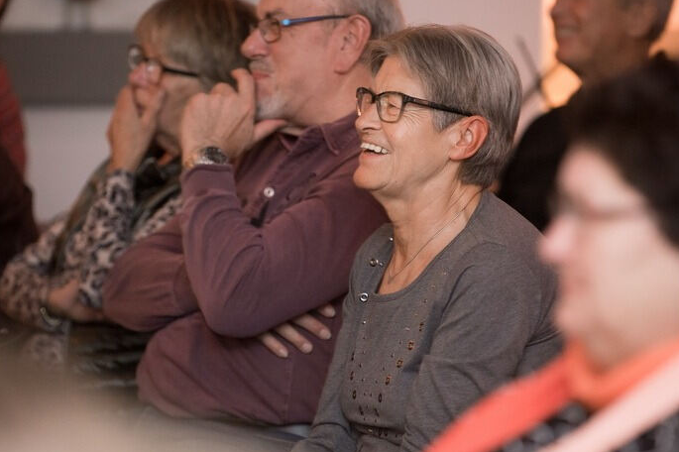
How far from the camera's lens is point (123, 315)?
5558 mm

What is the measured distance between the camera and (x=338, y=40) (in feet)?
18.0

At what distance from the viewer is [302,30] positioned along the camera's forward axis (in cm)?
551

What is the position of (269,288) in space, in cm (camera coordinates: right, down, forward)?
(-14, 12, 480)

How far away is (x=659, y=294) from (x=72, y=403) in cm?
92

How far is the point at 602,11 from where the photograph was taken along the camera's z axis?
625cm

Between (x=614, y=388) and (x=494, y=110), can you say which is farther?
(x=494, y=110)

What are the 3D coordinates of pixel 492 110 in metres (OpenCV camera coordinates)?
(0.28, -0.21, 4.44)

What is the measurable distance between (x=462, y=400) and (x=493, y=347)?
0.13m

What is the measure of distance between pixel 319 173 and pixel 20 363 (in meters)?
3.45

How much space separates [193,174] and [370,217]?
0.39 m

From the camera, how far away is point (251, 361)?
16.8ft

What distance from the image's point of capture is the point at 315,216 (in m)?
4.94

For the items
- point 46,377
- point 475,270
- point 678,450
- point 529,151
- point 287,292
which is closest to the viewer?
point 46,377

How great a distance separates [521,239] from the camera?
4253 millimetres

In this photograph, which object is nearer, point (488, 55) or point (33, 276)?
point (488, 55)

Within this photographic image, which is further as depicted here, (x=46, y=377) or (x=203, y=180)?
(x=203, y=180)

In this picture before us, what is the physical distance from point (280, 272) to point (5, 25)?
5.55 m

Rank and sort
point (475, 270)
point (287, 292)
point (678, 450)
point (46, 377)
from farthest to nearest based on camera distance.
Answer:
point (287, 292) > point (475, 270) > point (678, 450) > point (46, 377)

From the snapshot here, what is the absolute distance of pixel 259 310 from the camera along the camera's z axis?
15.8 ft

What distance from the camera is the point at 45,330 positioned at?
6.43m

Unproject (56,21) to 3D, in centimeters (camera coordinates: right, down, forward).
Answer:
(-120, -87, 1028)

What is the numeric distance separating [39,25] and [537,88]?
338 centimetres
